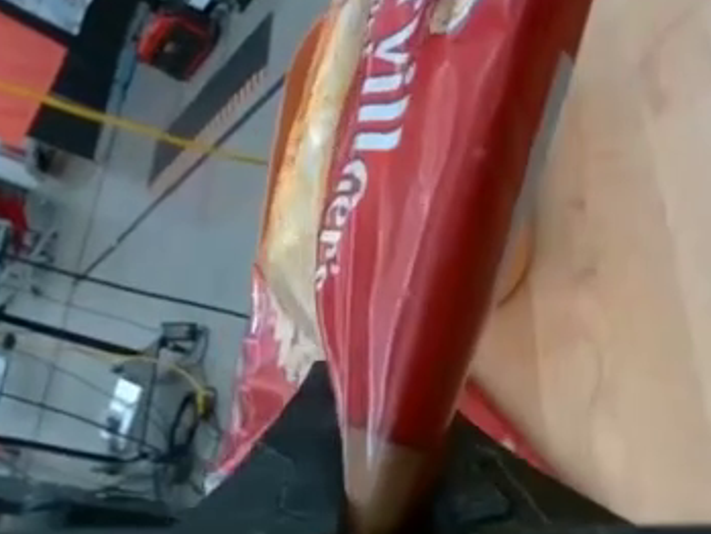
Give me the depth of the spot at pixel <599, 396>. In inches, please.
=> Approximately 15.0in.
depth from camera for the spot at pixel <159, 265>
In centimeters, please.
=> Approximately 352.4cm.
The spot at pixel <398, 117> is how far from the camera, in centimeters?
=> Approximately 7.9cm.
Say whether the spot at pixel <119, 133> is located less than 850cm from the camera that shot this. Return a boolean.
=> True
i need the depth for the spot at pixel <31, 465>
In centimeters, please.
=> Approximately 275.0cm.
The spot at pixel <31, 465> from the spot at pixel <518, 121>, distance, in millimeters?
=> Approximately 3164mm.
